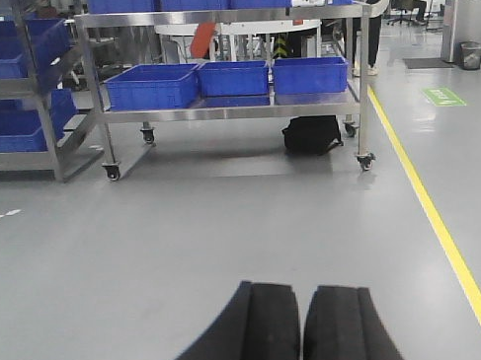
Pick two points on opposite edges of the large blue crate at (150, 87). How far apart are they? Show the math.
Actual span ≈ 48.4 cm
Endpoints: (108, 89), (198, 85)
Apparent span = √((198 - 108)² + (89 - 85)²) = 90 px
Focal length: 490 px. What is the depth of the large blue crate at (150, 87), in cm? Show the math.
Depth = focal length × actual span / apparent span = 490 × 48.4 / 90 = 263.5 cm
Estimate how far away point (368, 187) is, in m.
2.490
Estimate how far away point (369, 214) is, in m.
2.208
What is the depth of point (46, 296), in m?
1.698
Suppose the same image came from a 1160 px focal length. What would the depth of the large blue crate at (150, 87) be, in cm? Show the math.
Depth = focal length × actual span / apparent span = 1160 × 48.4 / 90 = 623.8 cm
